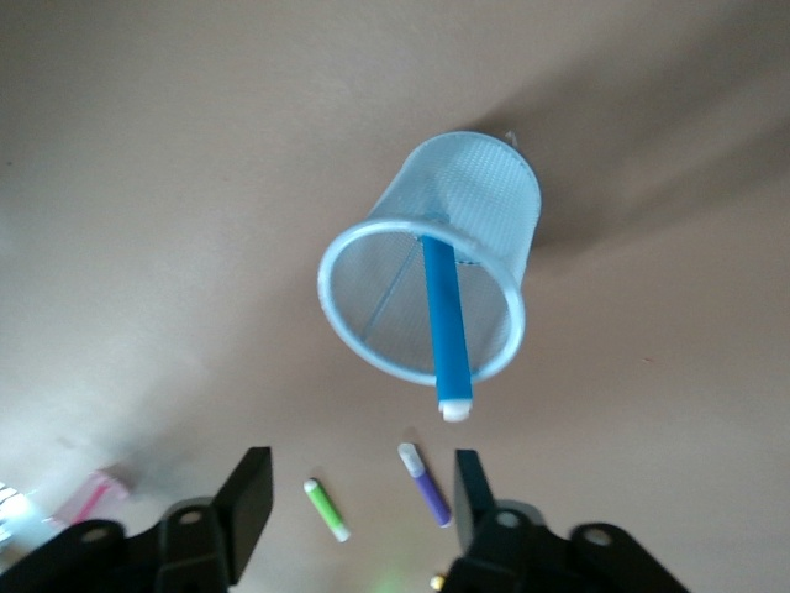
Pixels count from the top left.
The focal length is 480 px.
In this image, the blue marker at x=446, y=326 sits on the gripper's right.
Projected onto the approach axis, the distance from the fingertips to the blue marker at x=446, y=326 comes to 55 millimeters.
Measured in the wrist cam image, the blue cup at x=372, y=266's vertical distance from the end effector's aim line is 66 millimeters up.
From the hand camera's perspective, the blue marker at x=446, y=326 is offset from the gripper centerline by 41 millimeters up.
